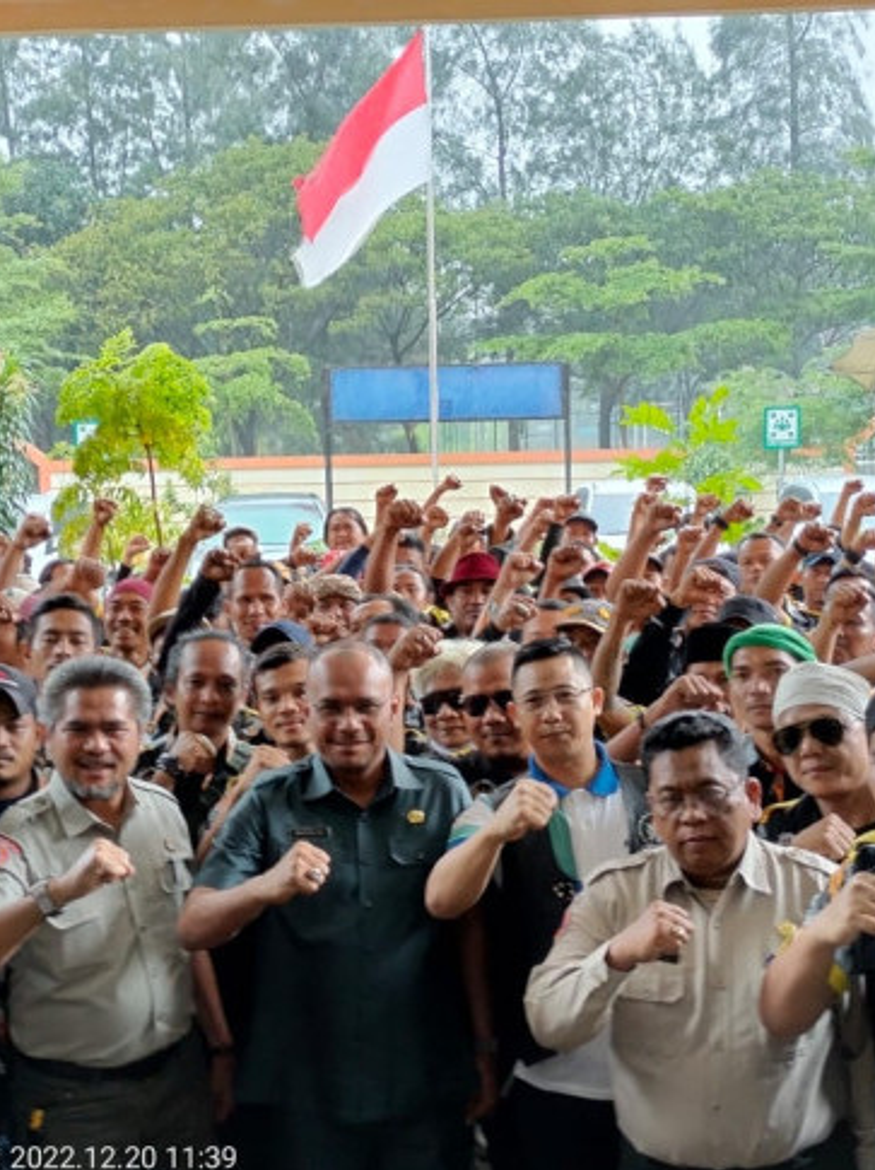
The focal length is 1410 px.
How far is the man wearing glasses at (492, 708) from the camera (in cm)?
319.3
